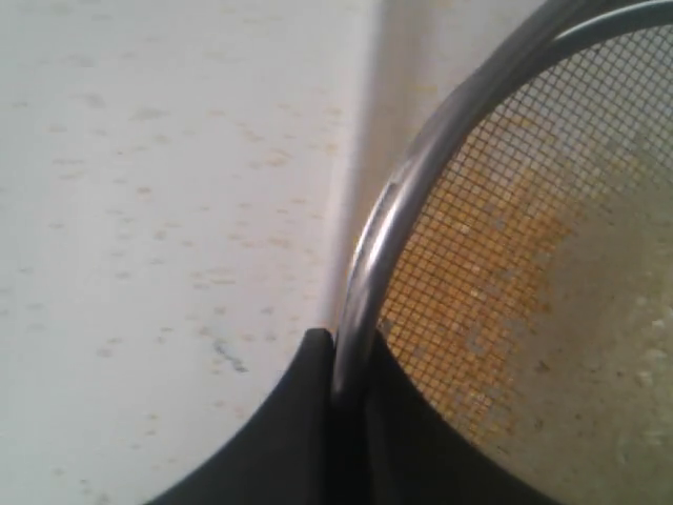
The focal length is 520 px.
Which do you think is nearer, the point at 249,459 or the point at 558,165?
the point at 249,459

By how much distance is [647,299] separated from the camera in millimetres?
192

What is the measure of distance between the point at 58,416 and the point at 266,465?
145mm

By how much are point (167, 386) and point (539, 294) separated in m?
0.137

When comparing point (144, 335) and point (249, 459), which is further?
point (144, 335)

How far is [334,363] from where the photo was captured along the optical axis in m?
0.099

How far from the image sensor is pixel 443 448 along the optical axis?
71 mm

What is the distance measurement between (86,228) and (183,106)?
0.174 feet

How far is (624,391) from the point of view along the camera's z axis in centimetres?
19.4

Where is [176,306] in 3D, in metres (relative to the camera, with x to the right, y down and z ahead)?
(-0.056, 0.027, 0.182)

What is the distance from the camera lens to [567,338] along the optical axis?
19.0cm

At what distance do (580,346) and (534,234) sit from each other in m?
0.045

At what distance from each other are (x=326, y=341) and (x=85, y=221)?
0.112 m

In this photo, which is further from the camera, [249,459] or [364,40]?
[364,40]

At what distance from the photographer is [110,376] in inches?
7.11

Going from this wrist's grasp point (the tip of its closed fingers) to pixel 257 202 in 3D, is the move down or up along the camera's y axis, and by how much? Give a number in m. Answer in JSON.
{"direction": "up", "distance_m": 0.041}

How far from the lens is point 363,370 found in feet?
0.313

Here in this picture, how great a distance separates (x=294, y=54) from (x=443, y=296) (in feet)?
0.329

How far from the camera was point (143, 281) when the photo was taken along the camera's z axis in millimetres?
180

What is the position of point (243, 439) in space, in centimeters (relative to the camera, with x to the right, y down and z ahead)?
(-1.3, 3.0, 7.4)

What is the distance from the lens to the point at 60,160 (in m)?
0.175

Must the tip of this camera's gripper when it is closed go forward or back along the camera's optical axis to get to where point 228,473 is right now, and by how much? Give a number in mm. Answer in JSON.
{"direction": "back", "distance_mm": 55}

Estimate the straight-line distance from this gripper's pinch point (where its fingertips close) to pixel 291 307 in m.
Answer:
0.070

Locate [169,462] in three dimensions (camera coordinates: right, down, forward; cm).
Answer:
(-5.9, 8.2, 18.5)

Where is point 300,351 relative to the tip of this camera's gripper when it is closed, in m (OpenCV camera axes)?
(-0.009, -0.007, -0.016)
